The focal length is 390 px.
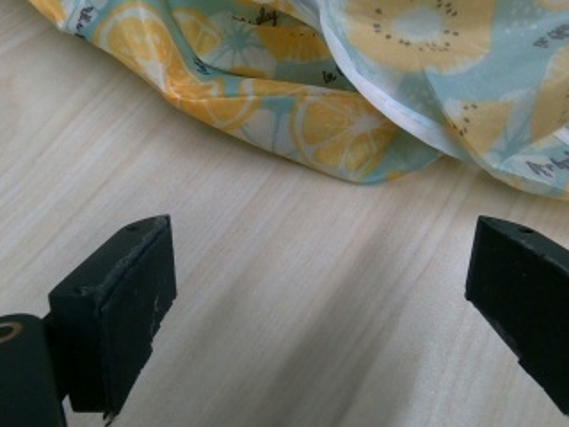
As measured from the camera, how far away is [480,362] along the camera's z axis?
0.128 m

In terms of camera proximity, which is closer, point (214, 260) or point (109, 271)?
point (109, 271)

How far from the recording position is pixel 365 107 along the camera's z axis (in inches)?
5.15

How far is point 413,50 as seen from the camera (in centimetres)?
10.4

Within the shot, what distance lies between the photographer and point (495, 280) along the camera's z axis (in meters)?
0.087

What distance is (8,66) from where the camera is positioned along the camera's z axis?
6.15 inches

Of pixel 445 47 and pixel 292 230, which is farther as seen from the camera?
pixel 292 230

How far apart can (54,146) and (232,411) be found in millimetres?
114

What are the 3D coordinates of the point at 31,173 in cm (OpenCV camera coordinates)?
(-9.2, -1.5, 14.1)

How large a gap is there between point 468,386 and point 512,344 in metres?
0.052

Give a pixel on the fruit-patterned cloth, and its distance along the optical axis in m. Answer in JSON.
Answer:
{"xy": [408, 98], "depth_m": 0.107}

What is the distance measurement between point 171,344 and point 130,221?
1.78 inches

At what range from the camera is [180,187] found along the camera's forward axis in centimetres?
14.3

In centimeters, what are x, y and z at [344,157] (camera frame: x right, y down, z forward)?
(2.2, -2.0, 14.1)

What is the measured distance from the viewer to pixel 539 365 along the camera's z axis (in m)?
0.075

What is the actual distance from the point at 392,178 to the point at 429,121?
3.9cm

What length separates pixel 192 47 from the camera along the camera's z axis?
15.3cm

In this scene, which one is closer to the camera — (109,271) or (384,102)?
(109,271)
